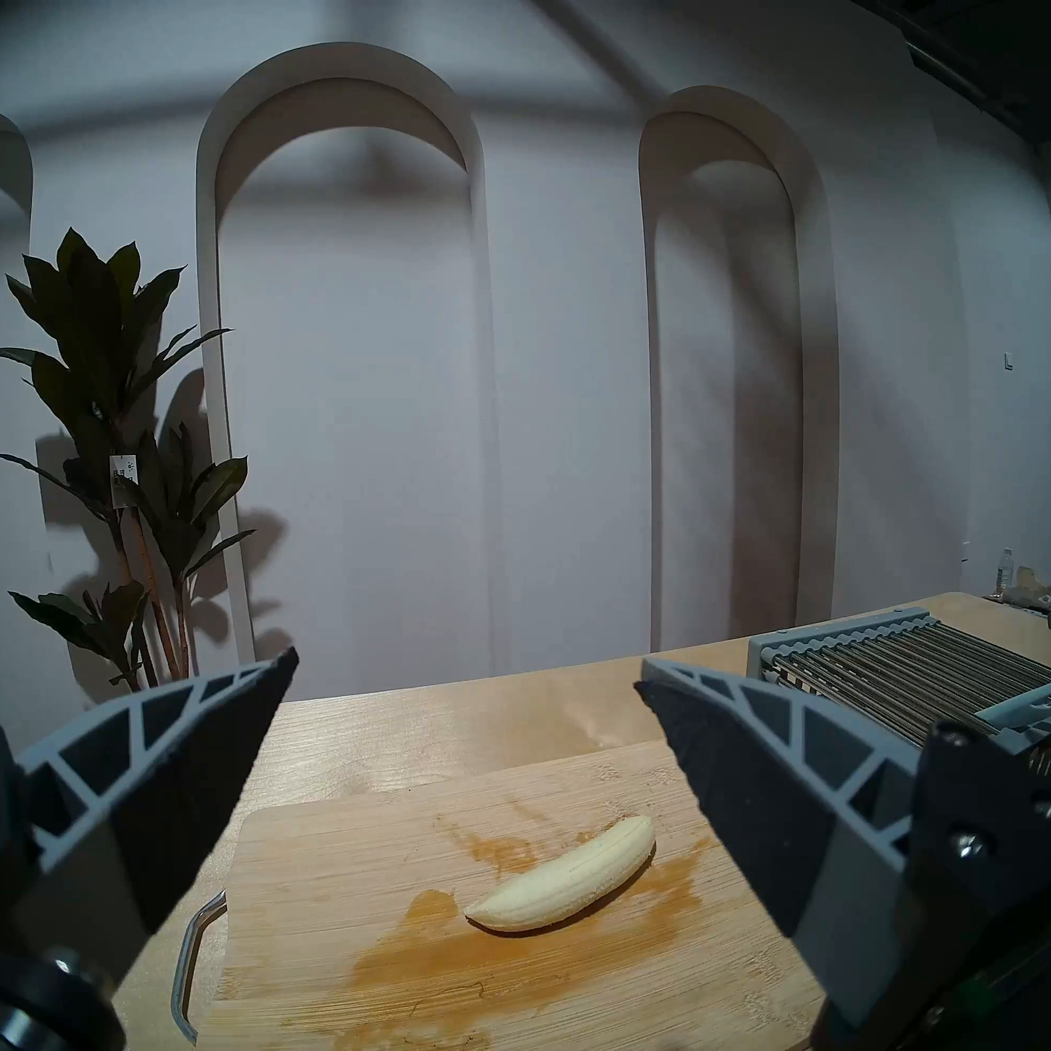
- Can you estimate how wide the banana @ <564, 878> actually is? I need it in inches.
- It measures about 1.3 inches.
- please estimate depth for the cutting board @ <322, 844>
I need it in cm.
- 32.2 centimeters, roughly.
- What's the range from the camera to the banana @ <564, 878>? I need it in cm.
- Depth: 25.8 centimeters.
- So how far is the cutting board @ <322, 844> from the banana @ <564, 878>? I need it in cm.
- I get 16.5 centimeters.
